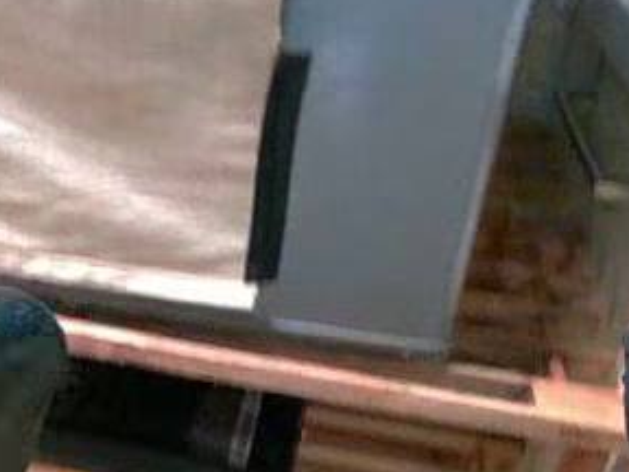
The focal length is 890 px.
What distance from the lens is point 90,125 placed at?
15.74 inches

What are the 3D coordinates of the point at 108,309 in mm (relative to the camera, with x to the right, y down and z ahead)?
(-107, 38, 454)

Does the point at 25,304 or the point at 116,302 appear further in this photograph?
the point at 116,302

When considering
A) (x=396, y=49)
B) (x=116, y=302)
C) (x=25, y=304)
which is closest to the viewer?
(x=25, y=304)

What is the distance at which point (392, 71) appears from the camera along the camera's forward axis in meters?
0.382

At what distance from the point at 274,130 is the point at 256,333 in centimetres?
11.7

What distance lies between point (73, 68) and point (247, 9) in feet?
0.281

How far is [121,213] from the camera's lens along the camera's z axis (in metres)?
0.419

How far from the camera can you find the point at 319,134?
0.398 meters

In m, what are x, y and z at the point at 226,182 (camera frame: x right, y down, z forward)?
(-0.041, -0.024, 0.403)

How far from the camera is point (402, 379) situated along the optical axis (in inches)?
17.31

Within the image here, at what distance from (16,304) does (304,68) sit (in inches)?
11.93

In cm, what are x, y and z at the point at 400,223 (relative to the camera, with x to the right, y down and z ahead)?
(3.9, -0.5, 41.4)

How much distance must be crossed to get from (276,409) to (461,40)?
36.0cm

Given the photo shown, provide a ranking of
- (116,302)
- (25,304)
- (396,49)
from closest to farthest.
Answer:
1. (25,304)
2. (396,49)
3. (116,302)

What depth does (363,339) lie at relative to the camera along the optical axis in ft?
1.448

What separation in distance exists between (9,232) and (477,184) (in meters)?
0.228

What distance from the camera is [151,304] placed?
1.458ft

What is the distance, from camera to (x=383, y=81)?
385mm

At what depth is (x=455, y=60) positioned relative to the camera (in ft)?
1.239

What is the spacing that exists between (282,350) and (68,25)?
0.615ft

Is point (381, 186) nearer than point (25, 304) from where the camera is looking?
No
